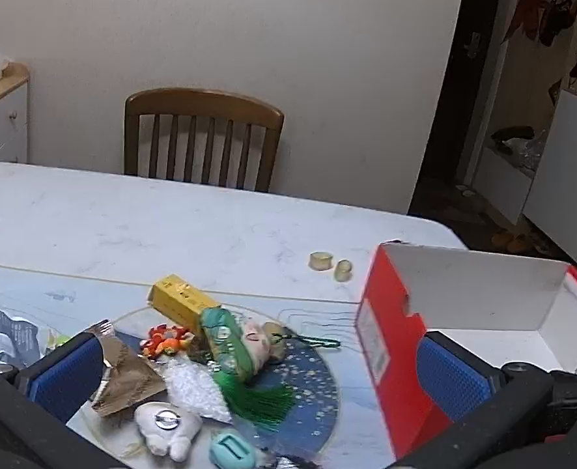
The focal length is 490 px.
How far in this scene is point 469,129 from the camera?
3.288 m

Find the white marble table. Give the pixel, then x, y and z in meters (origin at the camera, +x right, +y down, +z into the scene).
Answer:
(110,215), at (-0.261, -0.026, 0.684)

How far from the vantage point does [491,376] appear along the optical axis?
0.102 metres

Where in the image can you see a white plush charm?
(168, 427)

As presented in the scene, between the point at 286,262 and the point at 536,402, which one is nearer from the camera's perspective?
the point at 536,402

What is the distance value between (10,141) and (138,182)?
68.7 centimetres

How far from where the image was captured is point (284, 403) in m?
0.432

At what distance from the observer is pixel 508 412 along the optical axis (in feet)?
0.257

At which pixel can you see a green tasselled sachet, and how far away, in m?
(237,346), 0.434 m

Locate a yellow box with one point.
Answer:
(179, 298)

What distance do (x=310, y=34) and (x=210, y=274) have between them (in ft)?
3.323

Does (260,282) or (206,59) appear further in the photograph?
(206,59)

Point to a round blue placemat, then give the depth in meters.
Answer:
(318, 392), 0.459 meters

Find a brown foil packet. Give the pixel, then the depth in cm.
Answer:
(126,376), 38.1 cm

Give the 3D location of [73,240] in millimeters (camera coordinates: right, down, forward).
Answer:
(-284, 9, 604)

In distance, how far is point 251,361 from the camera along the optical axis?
17.10 inches

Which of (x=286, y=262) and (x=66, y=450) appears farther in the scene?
(x=286, y=262)

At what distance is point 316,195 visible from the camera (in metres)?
1.622

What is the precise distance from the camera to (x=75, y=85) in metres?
1.318

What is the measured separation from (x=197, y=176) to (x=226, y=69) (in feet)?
1.112

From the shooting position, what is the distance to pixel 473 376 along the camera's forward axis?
107 mm

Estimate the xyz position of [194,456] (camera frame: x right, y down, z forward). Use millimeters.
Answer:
(-74, 181, 363)

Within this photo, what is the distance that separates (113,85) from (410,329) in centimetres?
123.6
